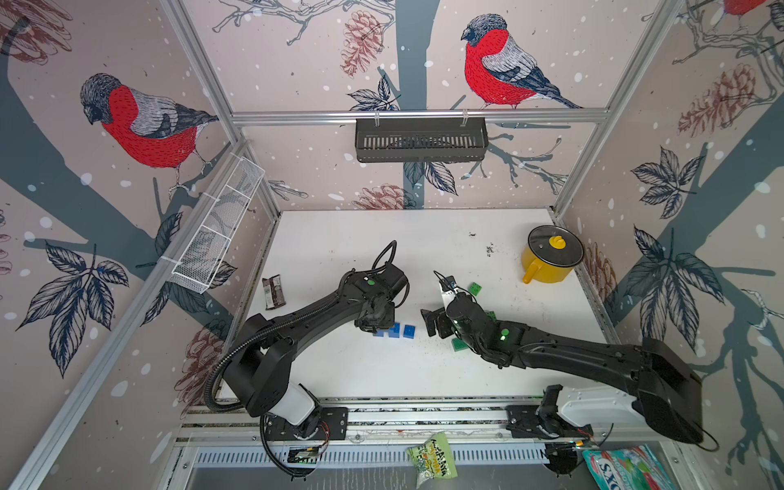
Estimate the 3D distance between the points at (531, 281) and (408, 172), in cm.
58.3
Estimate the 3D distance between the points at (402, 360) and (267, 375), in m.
0.497
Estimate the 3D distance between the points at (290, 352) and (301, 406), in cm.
27.8
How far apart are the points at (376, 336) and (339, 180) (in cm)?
61.4
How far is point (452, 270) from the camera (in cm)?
104.0
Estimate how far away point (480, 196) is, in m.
1.229
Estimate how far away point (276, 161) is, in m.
1.089
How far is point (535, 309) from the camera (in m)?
0.954
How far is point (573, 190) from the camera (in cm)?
116.2
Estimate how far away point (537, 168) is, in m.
1.129
